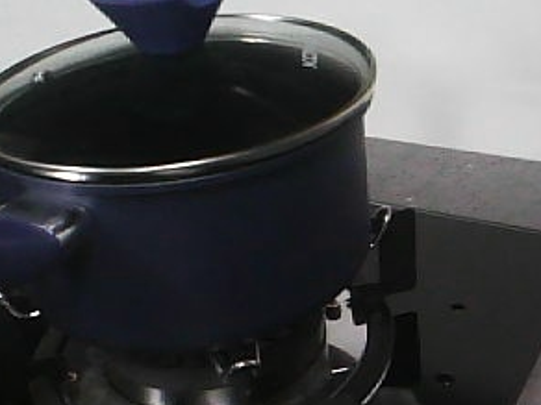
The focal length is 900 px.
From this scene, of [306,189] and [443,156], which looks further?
[443,156]

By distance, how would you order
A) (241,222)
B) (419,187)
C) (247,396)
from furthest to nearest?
(419,187), (247,396), (241,222)

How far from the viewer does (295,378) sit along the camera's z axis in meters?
0.41

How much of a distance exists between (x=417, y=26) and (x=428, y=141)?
0.09m

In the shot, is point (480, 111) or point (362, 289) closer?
point (362, 289)

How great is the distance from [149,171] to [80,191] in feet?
0.09

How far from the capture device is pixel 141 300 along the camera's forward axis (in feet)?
1.14

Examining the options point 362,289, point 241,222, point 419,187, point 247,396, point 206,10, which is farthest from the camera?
point 419,187

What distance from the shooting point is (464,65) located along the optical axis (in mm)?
605

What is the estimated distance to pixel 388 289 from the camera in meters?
0.46

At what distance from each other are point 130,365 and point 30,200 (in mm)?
96

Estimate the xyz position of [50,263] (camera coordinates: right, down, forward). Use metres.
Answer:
(-0.076, 0.021, 0.329)

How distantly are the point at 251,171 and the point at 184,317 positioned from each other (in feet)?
0.22

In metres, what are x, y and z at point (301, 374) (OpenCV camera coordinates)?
(0.014, 0.078, 0.413)

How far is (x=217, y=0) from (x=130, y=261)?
10.7 cm

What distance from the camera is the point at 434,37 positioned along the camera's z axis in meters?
0.60

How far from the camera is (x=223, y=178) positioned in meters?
0.32

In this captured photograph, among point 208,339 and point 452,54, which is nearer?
point 208,339

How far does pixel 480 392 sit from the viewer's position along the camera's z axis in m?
0.41

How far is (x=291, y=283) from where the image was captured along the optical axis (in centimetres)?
35.7

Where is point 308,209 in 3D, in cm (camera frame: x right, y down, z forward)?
(1.4, 0.3, 34.7)

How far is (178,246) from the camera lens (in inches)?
13.21

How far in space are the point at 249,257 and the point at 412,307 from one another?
0.16 meters
